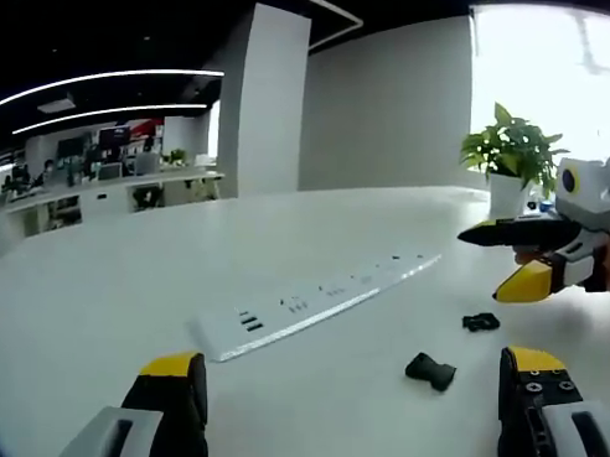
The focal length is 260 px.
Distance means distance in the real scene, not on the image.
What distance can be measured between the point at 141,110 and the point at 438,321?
6.54 meters

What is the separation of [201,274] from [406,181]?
98.93 inches

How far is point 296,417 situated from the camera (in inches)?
4.38

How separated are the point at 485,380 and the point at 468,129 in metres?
2.40

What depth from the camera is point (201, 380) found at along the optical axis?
3.56 inches

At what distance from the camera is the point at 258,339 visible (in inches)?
6.92

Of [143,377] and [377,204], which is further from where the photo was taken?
[377,204]

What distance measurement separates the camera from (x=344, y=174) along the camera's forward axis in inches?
121.26

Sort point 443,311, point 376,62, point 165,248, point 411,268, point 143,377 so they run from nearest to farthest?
point 143,377 < point 443,311 < point 411,268 < point 165,248 < point 376,62

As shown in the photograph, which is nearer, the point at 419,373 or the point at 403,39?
the point at 419,373

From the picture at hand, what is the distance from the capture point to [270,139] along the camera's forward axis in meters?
2.40

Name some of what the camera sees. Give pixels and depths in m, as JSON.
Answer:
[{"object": "long white power strip", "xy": [310, 302], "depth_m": 0.227}]

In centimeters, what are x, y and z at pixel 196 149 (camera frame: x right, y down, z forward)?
(-250.3, -176.7, 541.9)

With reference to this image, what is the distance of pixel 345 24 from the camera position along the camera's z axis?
2.36 m

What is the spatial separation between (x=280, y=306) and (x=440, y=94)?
2550 millimetres

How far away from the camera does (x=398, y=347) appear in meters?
0.16

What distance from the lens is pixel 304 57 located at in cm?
228.4

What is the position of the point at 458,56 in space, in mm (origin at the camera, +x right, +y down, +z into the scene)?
(1350, -1650, 1757)
